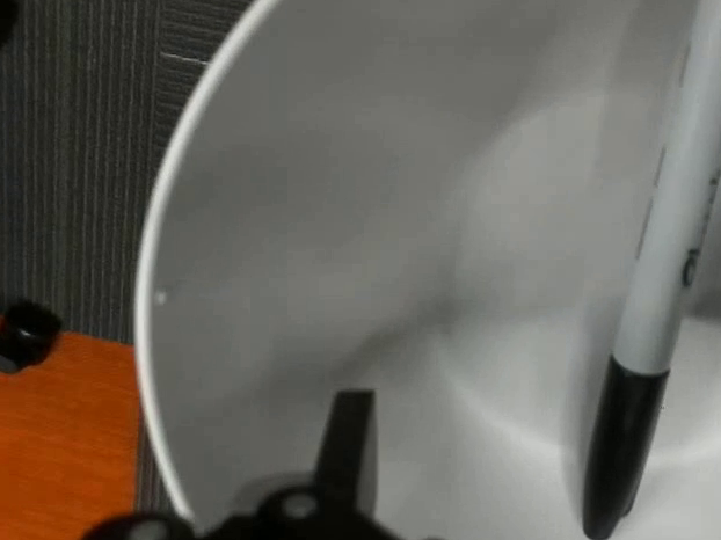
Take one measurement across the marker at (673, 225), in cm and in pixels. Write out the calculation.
Physical span ~ 1.1 cm
Opposite edges: (646, 219), (704, 233)
Apparent span = sqrt((704 - 646)**2 + (233 - 219)**2) = 60 px
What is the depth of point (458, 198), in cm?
18.6
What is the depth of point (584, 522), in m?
0.20
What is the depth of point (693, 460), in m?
0.20
